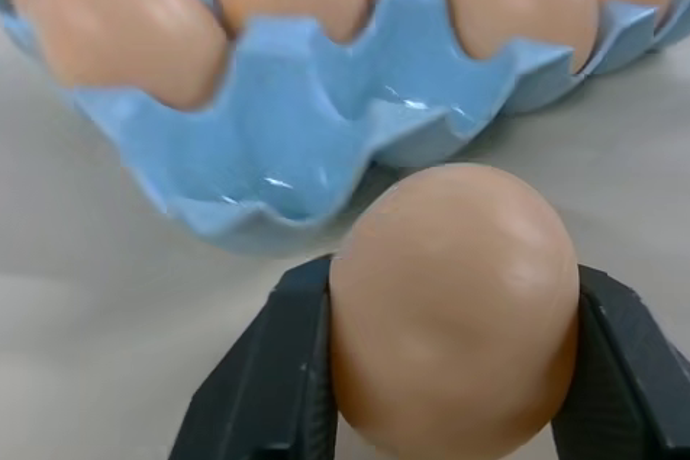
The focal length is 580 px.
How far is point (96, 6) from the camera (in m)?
0.133
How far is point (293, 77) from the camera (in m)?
0.147
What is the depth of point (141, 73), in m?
0.135
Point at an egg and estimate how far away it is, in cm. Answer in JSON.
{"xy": [454, 280], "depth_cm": 7.4}
